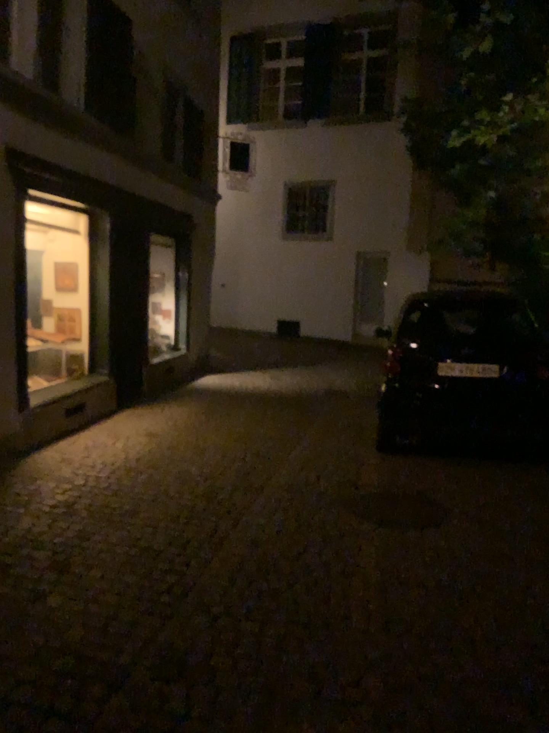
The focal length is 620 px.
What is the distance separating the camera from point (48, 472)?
15.5 ft

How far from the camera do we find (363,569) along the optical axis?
3.40 m

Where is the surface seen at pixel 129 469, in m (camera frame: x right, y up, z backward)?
(-1.16, -0.89, -4.93)

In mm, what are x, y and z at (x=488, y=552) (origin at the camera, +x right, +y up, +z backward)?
(1269, -1141, -3627)

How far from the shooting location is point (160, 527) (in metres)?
3.90

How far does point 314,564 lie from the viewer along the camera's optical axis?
3465 millimetres

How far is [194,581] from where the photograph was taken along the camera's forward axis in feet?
10.6

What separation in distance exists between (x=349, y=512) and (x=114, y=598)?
1.83 metres

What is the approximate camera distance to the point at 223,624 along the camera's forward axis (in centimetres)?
283

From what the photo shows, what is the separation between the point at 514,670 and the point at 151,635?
1.53 meters

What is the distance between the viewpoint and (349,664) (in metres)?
2.55

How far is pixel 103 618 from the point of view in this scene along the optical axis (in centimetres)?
283

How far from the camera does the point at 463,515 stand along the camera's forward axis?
4.22 meters

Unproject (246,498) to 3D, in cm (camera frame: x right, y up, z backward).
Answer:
(-20, -102, -451)

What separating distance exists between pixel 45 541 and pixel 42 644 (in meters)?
1.01
